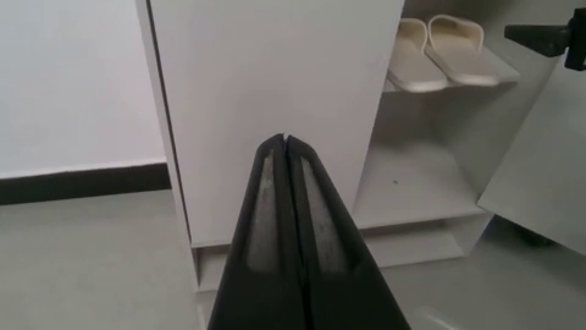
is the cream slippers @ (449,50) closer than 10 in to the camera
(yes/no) no
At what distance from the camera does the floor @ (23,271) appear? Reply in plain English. Close to 21 in.
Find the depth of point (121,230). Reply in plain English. Its depth is about 23 in.
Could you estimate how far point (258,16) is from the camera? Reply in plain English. Its depth is about 11 in.
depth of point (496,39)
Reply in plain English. It's 19 in away.
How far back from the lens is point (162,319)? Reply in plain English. Depth: 20 in.
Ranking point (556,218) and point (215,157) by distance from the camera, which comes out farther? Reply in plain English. Point (556,218) is further away.
